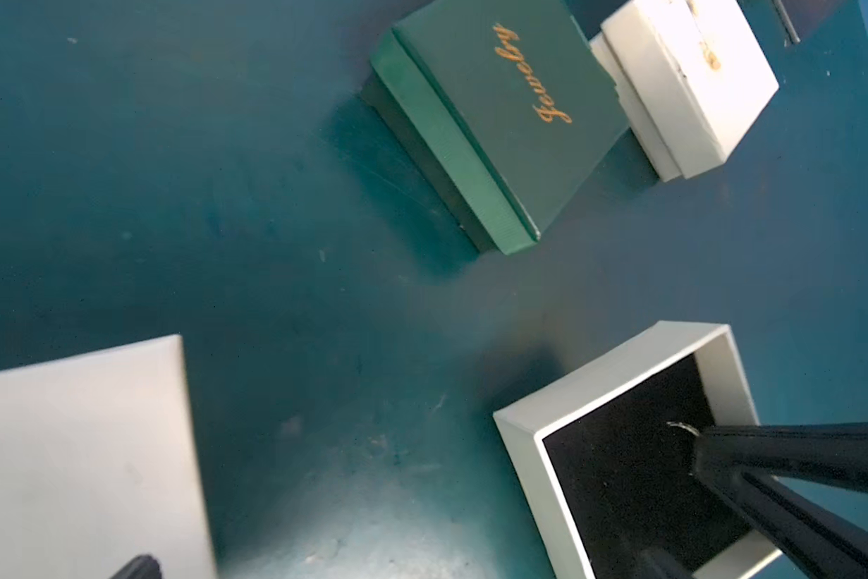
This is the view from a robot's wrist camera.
Operator: Which lies at a shorter distance from the camera: the small white box located at (680, 39) or the dark green box located at (492, 94)?
Robot: It looks like the dark green box is nearer.
Operator: gripper aperture needed for the dark green box located at (492, 94)?
Robot: Looks like 86 millimeters.
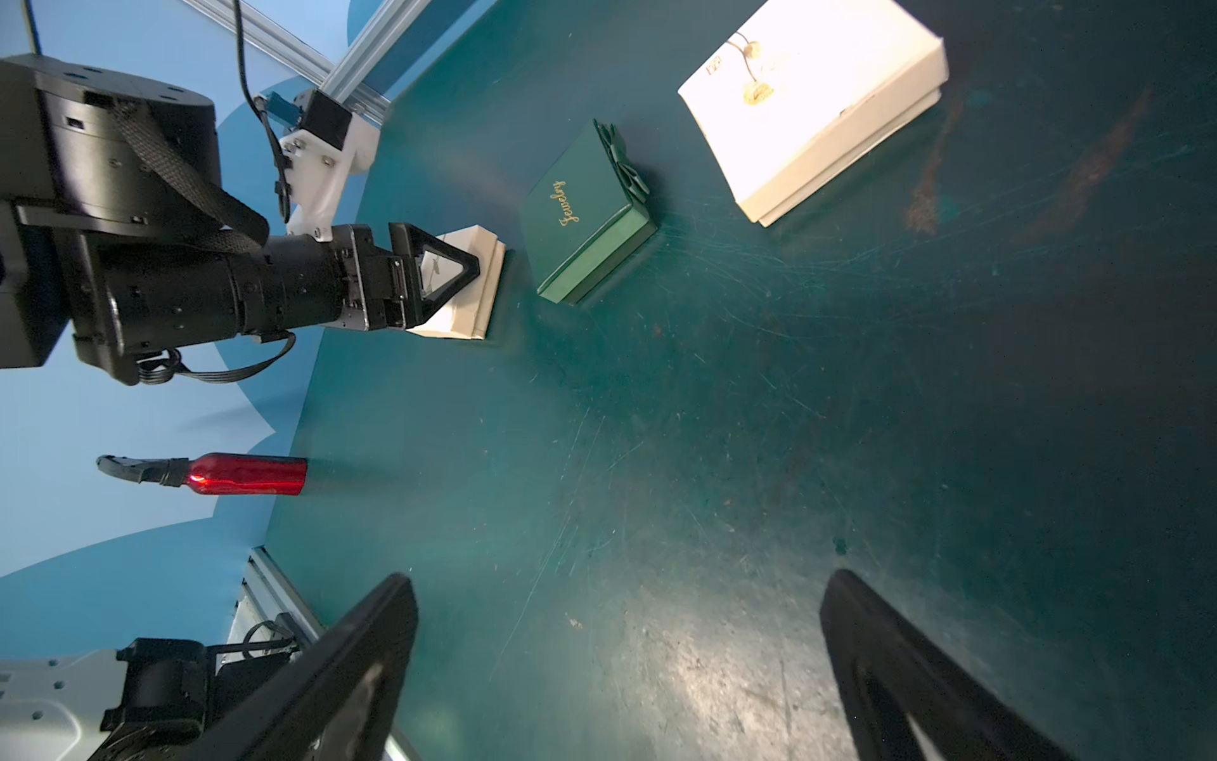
Operator: Which lies at a shorter distance from the camera: the green box located at (585, 217) or the red cylinder located at (222, 474)?
Robot: It looks like the green box is nearer.
Operator: gripper aperture needed for the green box located at (585, 217)?
Robot: Looks like 87 millimeters.
